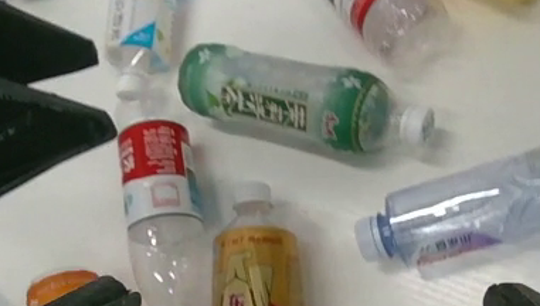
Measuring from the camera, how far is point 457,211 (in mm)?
401

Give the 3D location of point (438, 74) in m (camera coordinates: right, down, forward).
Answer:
(0.137, -0.063, 0.493)

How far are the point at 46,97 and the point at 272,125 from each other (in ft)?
0.796

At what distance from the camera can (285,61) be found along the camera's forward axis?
0.499m

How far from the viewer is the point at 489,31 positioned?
0.486 metres

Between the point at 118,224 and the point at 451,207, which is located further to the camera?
the point at 118,224

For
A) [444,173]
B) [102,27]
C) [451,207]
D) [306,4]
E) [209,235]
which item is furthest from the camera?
[102,27]

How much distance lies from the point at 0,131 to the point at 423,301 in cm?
30.3

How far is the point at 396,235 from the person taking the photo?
41.1cm

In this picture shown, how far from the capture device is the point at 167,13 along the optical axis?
0.612 meters

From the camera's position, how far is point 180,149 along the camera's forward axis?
0.534m

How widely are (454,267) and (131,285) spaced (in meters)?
0.290

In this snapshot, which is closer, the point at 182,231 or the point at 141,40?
the point at 182,231

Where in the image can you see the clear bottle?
(502, 208)

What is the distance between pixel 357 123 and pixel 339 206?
78 mm

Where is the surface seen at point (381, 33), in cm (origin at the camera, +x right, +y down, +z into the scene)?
(8.6, -9.0, 47.0)

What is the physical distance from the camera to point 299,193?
0.513 metres

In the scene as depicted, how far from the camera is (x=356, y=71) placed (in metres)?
0.464
